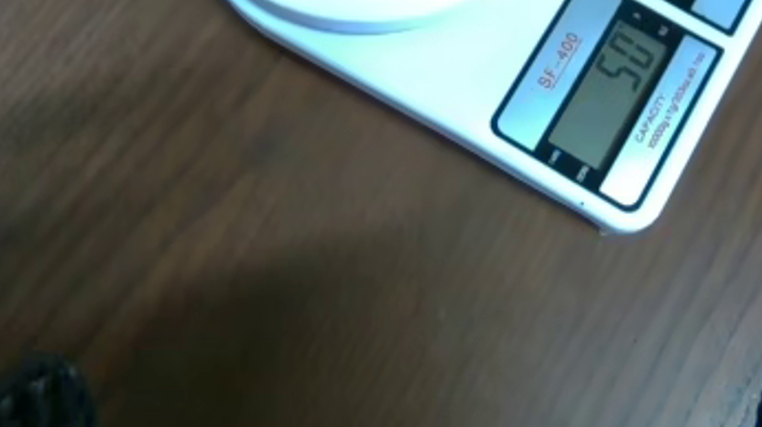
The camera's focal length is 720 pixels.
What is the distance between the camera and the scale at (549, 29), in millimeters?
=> 247 mm
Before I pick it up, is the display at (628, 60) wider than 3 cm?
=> no
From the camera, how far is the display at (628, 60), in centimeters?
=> 24.3 cm
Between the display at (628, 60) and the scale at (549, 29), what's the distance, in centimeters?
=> 2.9 cm
